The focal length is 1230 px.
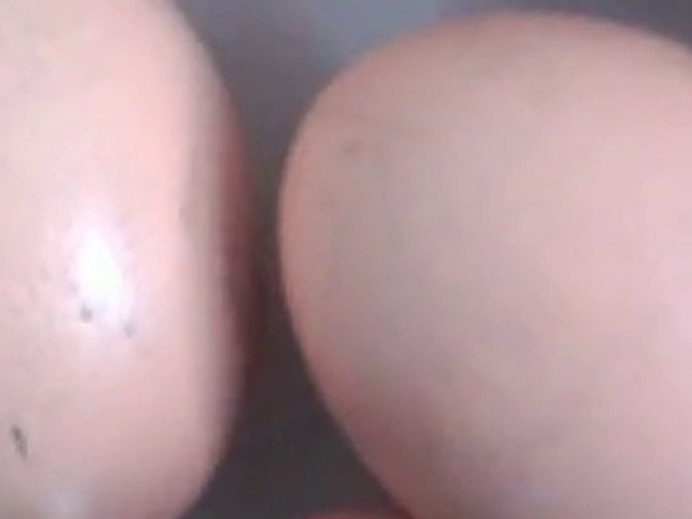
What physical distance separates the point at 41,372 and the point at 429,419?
0.096 feet

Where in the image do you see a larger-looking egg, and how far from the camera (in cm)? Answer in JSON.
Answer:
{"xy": [623, 327], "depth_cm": 7.7}

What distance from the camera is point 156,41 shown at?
10.0 centimetres

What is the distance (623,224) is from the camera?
7.9 cm

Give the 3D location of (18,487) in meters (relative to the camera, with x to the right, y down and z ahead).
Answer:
(-0.025, 0.017, 0.094)

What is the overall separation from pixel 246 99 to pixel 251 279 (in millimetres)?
34

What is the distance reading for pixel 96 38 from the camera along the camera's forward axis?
97 mm

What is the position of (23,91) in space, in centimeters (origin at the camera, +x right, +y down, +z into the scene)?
(-2.4, -1.2, 9.3)

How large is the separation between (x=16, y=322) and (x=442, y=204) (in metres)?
0.033

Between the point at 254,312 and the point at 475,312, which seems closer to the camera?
the point at 475,312

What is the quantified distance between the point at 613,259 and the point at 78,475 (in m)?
0.044

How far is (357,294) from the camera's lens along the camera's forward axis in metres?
0.086

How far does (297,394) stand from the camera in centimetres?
13.6

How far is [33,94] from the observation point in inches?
3.66

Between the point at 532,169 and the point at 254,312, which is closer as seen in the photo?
the point at 532,169

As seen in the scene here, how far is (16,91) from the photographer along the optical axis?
9.3cm

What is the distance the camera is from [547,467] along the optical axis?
3.12 inches
